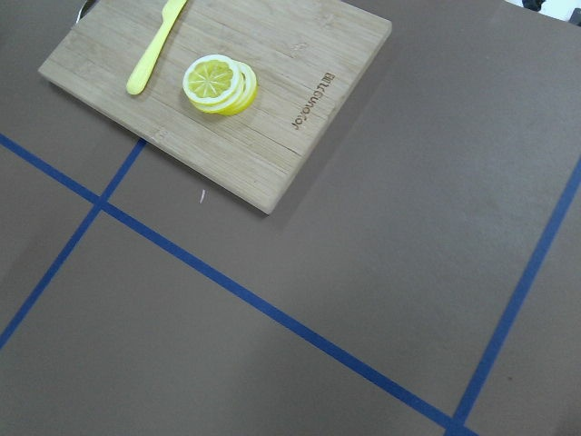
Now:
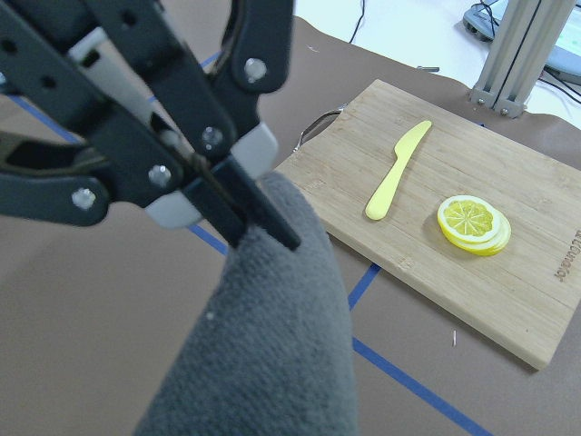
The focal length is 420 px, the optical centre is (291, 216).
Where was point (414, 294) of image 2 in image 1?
[173, 162]
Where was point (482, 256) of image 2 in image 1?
[228, 116]
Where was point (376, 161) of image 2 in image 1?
[145, 29]
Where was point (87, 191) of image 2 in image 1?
out of view
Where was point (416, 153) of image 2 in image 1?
[184, 12]
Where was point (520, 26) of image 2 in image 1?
out of view
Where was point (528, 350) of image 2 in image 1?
[253, 198]
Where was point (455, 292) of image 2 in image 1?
[199, 154]
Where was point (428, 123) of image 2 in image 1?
out of view
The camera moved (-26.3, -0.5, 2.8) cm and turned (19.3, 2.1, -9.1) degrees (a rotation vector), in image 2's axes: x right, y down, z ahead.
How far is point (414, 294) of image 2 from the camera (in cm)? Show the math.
In image 1: (173, 162)
Lens distortion: small
With the camera's turn undone = (173, 162) rotated by (-19.3, -2.1, 9.1) degrees = (154, 285)
Shift in x = 154 − 414 = -260 px
Pixels from centre = 154 − 291 = -137 px
Depth = (focal length × move right − pixels from centre × move ahead) ÷ shift = (420 × (-26.3) − (-137) × 2.8) ÷ (-260) = (-11046 − (-383.6)) ÷ (-260) = -10662.4 ÷ (-260) = 41.0 cm
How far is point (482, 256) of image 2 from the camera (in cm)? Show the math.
In image 1: (228, 116)
Lens distortion: small
With the camera's turn undone = (228, 116) rotated by (-19.3, -2.1, 9.1) degrees = (219, 249)
Shift in x = 219 − 482 = -263 px
Pixels from centre = 219 − 291 = -72 px
Depth = (focal length × move right − pixels from centre × move ahead) ÷ shift = (420 × (-26.3) − (-72) × 2.8) ÷ (-263) = (-11046 − (-201.6)) ÷ (-263) = -10844.4 ÷ (-263) = 41.2 cm
